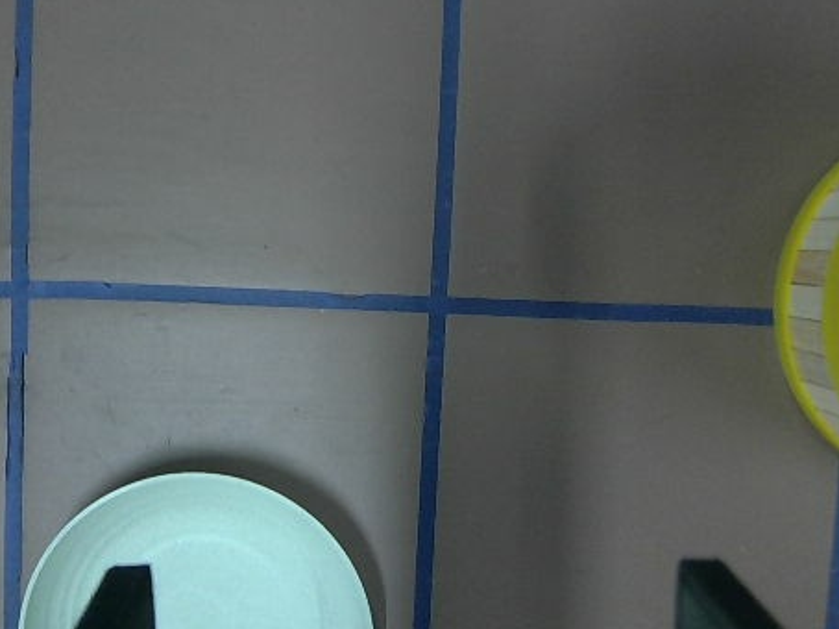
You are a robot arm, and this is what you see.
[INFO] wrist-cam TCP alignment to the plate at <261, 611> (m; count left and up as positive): 0.060, -0.173
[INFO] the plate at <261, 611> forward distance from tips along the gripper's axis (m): 0.322
